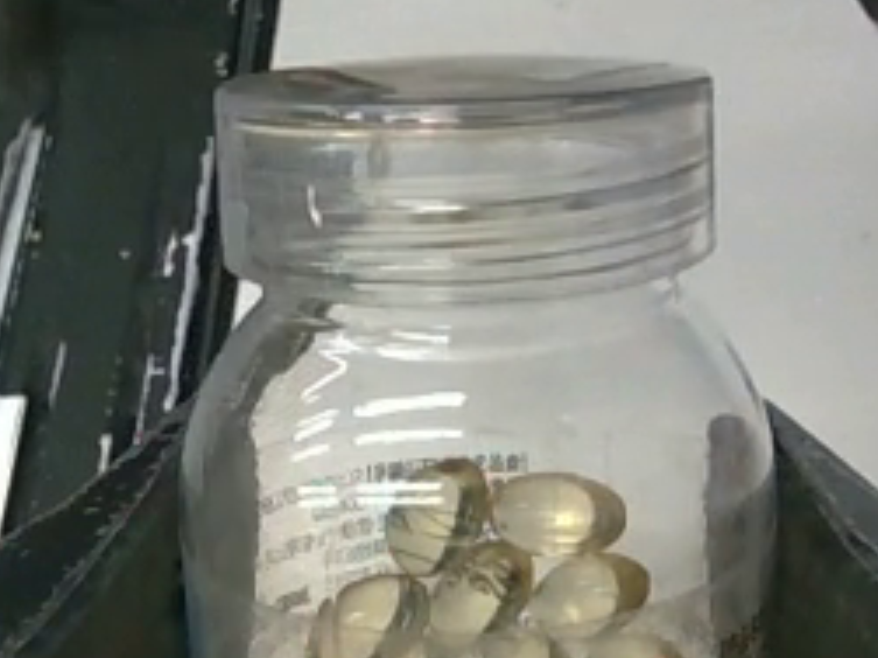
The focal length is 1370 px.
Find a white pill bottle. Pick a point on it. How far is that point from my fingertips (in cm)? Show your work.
Where the fingertips would meet: at (489, 421), depth ≈ 14.9 cm
White pill bottle: at (480, 474), depth ≈ 9.5 cm
Forward = object depth - fingertip depth = 9.5 - 14.9 = -5.4 cm
Right of the fingertips ≈ 0.0 cm
Down from the fingertips ≈ -0.2 cm
Total distance = √(forward² + right² + down²) = √((-5.4)² + 0.0² + (-0.2)²) = 5.4 cm
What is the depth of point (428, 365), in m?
0.098
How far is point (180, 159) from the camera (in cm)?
44.8
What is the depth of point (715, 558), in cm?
10.2
